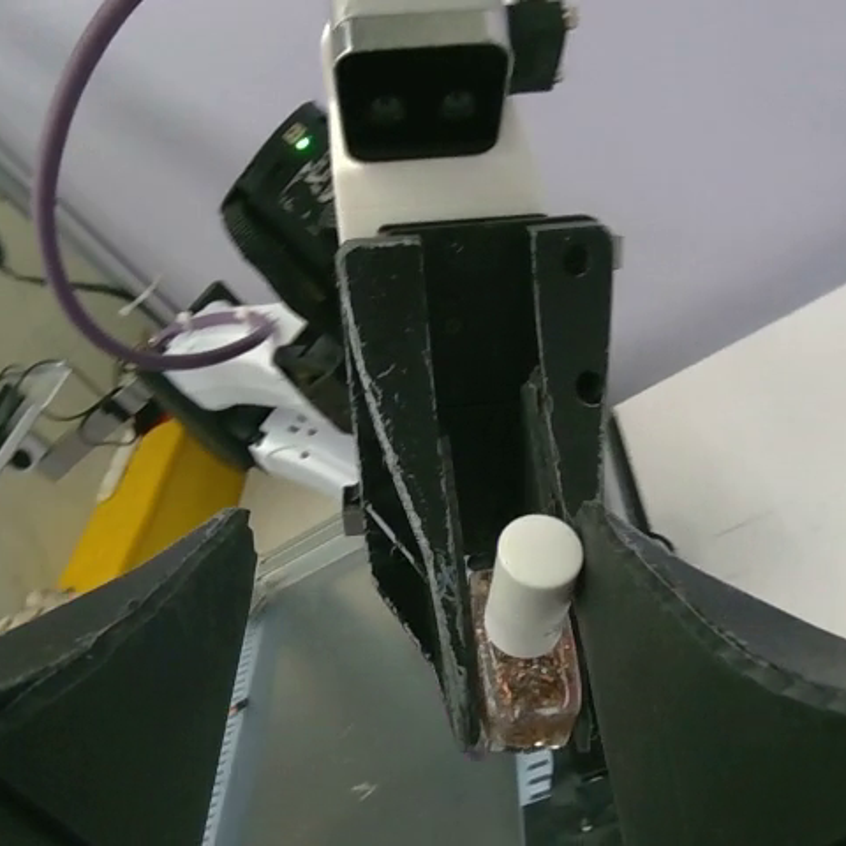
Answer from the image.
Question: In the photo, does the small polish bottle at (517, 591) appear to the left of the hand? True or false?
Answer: false

